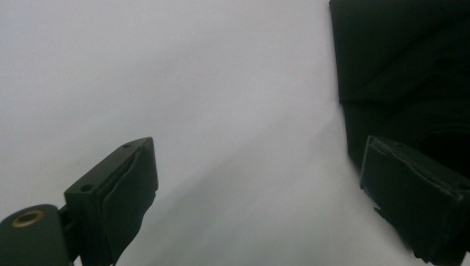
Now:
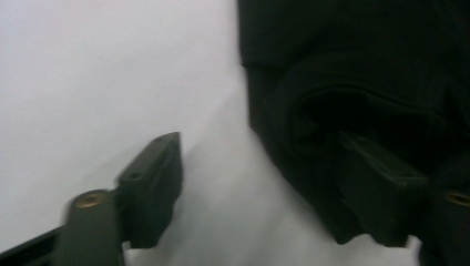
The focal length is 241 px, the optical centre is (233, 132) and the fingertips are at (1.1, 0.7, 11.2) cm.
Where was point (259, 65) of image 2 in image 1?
[358, 105]
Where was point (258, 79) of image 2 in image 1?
[357, 115]
